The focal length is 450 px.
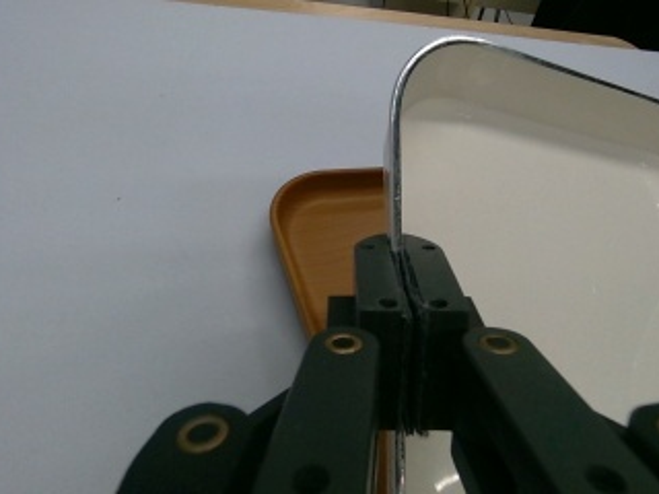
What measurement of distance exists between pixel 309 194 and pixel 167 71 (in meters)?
0.138

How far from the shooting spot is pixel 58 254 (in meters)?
0.170

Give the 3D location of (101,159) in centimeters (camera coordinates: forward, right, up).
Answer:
(21.0, -10.5, 4.1)

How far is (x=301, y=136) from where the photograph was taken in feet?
0.839

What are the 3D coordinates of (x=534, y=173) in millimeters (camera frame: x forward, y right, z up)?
(192, 91, 32)

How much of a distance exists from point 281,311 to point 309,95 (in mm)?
172

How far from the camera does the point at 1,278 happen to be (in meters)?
0.158

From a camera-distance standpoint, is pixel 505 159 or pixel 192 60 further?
pixel 192 60

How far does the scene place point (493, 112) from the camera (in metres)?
0.197

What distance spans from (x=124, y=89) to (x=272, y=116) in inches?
3.26

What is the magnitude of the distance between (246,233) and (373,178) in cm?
7.2

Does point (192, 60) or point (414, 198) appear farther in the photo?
point (192, 60)

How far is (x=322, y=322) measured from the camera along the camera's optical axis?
16.8cm

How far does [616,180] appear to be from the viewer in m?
0.204

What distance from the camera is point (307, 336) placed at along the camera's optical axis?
15.5 cm

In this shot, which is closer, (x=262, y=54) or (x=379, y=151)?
(x=379, y=151)

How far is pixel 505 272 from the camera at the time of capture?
0.558ft

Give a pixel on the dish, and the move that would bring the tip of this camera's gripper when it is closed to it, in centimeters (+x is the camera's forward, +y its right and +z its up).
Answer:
(571,258), offset (6.9, 8.6, 0.2)
